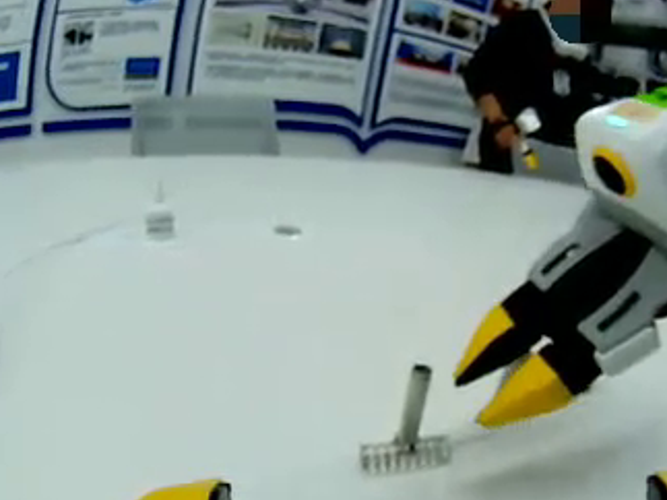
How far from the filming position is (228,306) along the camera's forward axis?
1.268 ft

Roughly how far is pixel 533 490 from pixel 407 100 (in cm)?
242.5

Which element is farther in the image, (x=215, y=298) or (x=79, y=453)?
(x=215, y=298)

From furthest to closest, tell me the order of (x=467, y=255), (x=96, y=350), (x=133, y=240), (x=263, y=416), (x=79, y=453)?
(x=467, y=255) > (x=133, y=240) > (x=96, y=350) > (x=263, y=416) > (x=79, y=453)

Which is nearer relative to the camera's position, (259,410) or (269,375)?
(259,410)

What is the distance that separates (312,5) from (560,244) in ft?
7.22

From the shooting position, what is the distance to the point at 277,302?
403 millimetres

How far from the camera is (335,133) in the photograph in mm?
2346

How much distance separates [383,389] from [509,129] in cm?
137.9

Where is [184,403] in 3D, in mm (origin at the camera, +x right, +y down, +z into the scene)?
(-101, 97, 264)

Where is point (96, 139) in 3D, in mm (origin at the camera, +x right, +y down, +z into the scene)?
(-1212, -550, 1915)

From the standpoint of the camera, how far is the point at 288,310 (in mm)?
390

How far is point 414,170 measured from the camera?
1.18 meters

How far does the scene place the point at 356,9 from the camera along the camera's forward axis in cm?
208.6

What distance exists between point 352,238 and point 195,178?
412 millimetres

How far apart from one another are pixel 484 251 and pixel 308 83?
185.0cm

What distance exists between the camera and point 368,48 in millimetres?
2203

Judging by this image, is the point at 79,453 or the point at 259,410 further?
the point at 259,410

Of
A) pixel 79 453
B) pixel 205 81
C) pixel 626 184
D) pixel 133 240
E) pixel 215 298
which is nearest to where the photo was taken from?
pixel 626 184

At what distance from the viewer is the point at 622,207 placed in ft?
0.57

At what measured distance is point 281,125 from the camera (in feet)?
7.32

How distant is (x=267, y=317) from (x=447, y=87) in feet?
7.91

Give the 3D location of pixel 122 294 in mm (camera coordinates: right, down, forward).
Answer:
(-205, 38, 385)
